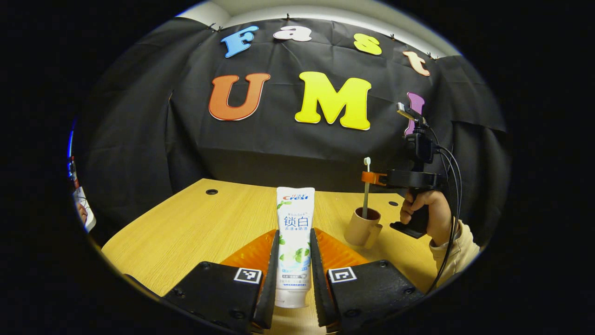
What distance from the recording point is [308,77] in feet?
1.758

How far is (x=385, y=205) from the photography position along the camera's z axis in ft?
1.794

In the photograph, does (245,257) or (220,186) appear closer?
(245,257)

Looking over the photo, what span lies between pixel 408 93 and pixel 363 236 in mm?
793

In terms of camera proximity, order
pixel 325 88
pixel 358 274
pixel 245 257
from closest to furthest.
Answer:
pixel 358 274
pixel 245 257
pixel 325 88

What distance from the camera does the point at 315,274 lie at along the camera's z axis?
0.071 metres

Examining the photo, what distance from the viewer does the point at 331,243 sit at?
11.2 centimetres

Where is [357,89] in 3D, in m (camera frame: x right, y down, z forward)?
(0.282, -0.427, 0.545)

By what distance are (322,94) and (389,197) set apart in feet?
2.084

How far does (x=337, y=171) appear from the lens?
645 millimetres

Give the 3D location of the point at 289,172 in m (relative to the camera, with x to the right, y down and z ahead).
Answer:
(-0.028, 0.004, 0.643)

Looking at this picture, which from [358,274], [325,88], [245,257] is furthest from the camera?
[325,88]

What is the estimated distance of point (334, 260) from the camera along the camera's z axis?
8.4cm

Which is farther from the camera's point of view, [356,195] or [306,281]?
[356,195]

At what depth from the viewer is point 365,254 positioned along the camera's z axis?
0.276 m

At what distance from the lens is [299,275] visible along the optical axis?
3.75 inches

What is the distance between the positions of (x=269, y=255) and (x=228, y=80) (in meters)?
0.764

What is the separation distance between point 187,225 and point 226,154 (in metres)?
0.396

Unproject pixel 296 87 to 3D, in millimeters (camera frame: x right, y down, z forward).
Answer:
(4, -415, 555)

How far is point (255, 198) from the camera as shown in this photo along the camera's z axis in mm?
538

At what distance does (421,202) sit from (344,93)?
59.2cm

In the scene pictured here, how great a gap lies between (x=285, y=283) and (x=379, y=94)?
0.811 meters

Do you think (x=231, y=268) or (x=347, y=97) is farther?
(x=347, y=97)
